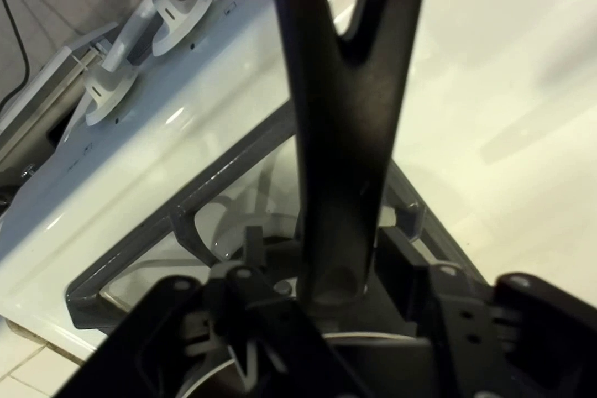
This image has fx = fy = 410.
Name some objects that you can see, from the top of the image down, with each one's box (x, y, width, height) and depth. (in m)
- white stove knob: [85, 61, 53, 64], 0.283 m
- black stove grate: [66, 102, 416, 232], 0.309 m

